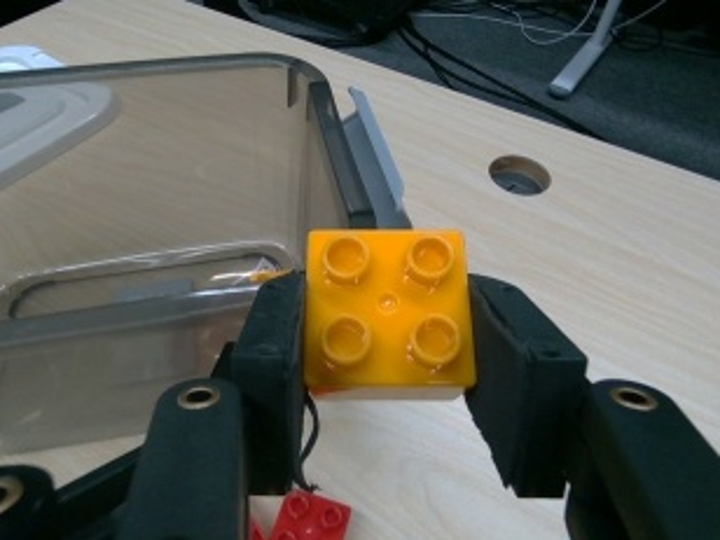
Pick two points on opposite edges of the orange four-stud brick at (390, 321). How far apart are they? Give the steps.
True span: about 3.1 cm
Edges: (390, 230), (390, 386)
Span in pixels = 386 - 230 = 156 px
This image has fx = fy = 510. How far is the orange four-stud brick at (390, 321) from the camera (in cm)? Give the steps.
Depth = focal length * true span / span in pixels = 510 * 3.1 / 156 = 10.1 cm
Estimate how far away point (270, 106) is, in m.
0.283
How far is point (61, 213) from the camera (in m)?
0.313
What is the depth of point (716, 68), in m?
1.761
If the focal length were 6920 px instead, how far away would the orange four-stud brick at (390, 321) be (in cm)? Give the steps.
Depth = focal length * true span / span in pixels = 6920 * 3.1 / 156 = 137.5 cm
